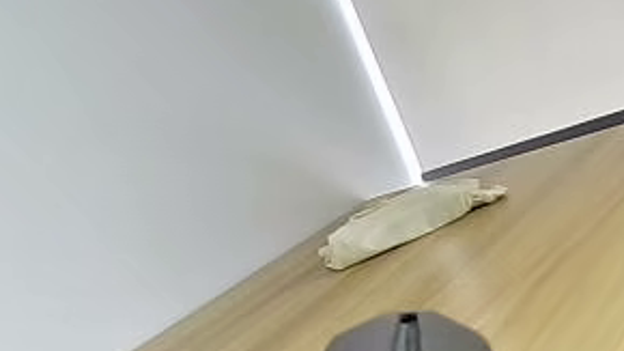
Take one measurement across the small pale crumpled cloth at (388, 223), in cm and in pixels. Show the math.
Physical size ≈ 20.7 cm
Endpoints: (319, 252), (480, 185)
Size in the image = √((480 - 319)² + (252 - 185)²) = 174 px
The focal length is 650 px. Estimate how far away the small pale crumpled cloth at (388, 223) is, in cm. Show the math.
Depth = focal length · physical size / size in the image = 650 · 20.7 / 174 = 77.3 cm
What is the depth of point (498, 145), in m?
1.000
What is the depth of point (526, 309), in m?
0.467
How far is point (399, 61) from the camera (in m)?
1.012
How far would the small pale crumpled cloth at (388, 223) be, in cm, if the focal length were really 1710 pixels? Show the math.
Depth = focal length · physical size / size in the image = 1710 · 20.7 / 174 = 203.4 cm
